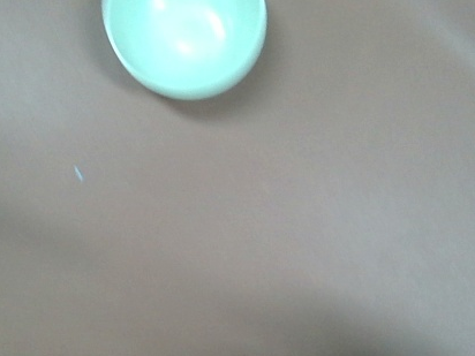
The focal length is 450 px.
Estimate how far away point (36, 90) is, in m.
0.424
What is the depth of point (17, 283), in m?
0.444
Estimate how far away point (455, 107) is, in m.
0.443
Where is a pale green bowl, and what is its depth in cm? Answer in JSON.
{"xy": [183, 23], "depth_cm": 41.1}
